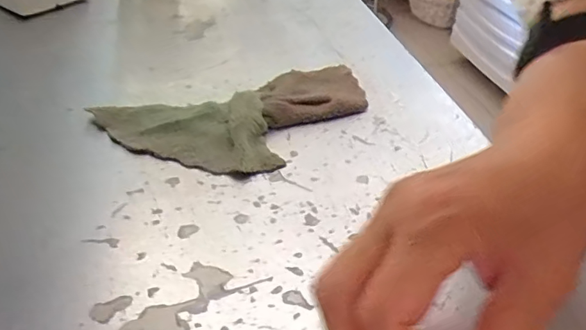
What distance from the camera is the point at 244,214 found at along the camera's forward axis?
0.325 metres

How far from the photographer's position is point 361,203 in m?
0.339

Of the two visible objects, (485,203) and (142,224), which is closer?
(485,203)

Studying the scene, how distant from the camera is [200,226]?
31.7 centimetres

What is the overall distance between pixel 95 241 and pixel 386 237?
0.192 m

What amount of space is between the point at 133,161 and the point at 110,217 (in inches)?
2.25

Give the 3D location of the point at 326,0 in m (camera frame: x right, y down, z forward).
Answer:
(0.043, -0.214, 0.660)

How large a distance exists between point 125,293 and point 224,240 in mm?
64

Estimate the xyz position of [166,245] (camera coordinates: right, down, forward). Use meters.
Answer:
(-0.076, 0.048, 0.303)

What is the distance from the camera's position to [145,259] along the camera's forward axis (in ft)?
0.965

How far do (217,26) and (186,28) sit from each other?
0.034 metres

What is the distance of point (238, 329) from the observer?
0.260m

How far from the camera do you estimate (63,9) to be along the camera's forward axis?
59.0 centimetres

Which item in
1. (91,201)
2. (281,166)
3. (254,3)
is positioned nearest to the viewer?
(91,201)

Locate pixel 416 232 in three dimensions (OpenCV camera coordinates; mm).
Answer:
(44, 24, 180)

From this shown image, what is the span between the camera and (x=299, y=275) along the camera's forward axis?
0.946ft

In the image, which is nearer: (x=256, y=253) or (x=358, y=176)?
(x=256, y=253)

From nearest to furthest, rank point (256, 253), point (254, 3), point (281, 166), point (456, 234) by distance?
point (456, 234), point (256, 253), point (281, 166), point (254, 3)

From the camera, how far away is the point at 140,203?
13.10 inches

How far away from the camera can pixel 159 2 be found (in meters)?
0.622

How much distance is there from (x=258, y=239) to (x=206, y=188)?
2.38 inches

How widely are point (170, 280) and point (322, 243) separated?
9.1cm
